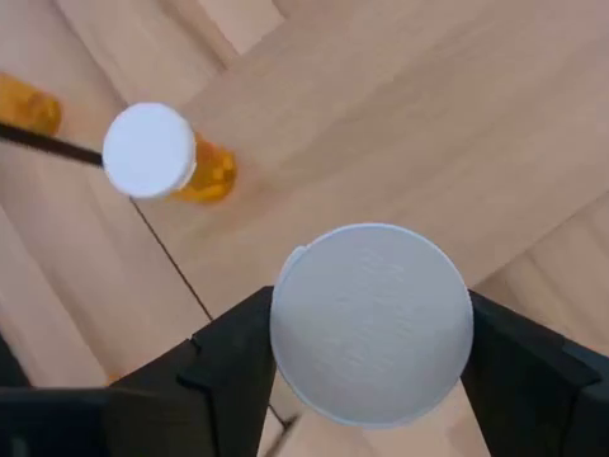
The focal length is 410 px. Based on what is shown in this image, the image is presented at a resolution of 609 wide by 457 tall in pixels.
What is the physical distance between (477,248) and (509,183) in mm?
40

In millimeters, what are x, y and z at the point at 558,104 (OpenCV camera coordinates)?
(140, -68, 217)

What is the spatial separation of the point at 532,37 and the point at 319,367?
0.745 ft

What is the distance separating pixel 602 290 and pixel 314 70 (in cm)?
22.5

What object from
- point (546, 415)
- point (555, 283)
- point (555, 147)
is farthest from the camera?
point (555, 283)

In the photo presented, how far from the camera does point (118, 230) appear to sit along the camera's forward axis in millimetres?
328

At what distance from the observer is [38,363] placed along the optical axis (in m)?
0.341

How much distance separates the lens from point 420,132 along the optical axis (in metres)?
0.234

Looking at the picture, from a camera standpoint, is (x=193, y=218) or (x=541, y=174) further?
(x=193, y=218)

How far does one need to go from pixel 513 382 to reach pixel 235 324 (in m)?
0.053

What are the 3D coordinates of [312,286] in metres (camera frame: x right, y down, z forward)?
(0.002, 0.013, 0.090)

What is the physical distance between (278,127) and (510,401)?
20.9 centimetres

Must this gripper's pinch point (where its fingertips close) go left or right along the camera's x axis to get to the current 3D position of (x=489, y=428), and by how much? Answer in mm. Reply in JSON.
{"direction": "right", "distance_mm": 21}

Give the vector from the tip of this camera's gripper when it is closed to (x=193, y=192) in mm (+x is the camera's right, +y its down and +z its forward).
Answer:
(-76, -38, 117)

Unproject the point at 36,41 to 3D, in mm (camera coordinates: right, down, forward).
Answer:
(-221, -155, 353)

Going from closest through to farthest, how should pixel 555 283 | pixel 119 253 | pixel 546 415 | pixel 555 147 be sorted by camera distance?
pixel 546 415
pixel 555 147
pixel 555 283
pixel 119 253

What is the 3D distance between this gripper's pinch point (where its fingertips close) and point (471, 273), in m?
0.139

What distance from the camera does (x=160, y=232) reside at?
0.884 ft

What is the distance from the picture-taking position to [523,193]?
0.220 metres

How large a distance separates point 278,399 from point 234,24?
0.264 meters

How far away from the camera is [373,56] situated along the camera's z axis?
0.241 m

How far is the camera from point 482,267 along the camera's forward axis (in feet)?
0.733

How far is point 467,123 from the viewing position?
0.228 metres

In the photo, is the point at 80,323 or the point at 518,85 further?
the point at 80,323

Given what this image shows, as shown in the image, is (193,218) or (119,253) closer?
(193,218)

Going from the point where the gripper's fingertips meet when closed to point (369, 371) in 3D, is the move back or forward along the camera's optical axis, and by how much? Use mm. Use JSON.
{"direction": "back", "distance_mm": 21}

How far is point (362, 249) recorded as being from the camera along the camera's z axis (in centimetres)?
9.0
